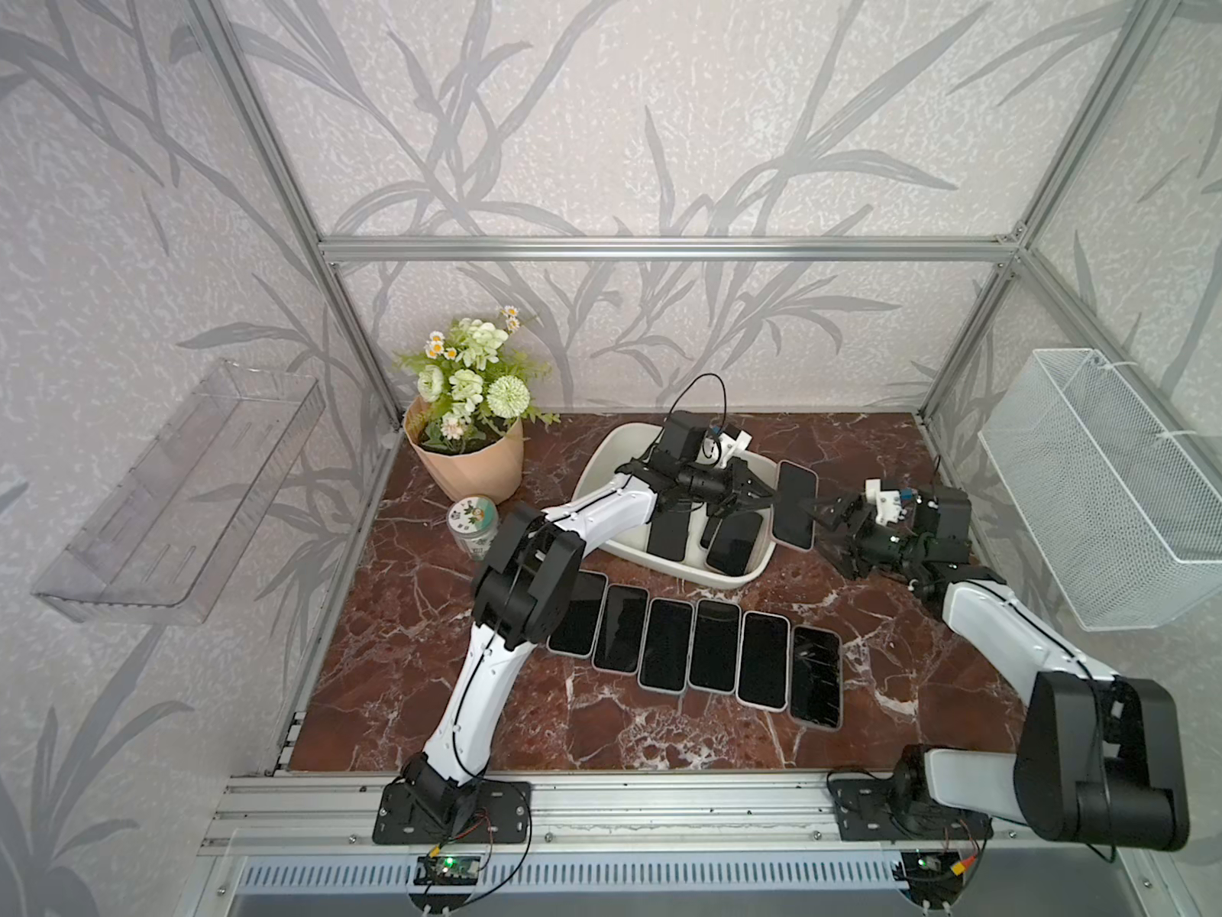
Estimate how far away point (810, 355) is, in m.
1.172
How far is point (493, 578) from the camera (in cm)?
60.6
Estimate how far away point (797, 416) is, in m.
1.237
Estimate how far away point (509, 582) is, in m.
0.602
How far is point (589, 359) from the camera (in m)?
1.170
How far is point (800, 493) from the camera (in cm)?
92.3
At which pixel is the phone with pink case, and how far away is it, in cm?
(621, 628), 57.2 cm
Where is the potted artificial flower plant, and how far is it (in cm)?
(465, 426), 94.9 cm
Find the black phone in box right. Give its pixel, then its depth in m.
(732, 548), 1.163 m
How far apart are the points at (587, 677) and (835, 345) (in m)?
0.799
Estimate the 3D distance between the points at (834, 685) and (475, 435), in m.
0.704
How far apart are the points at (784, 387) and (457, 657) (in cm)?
84.2
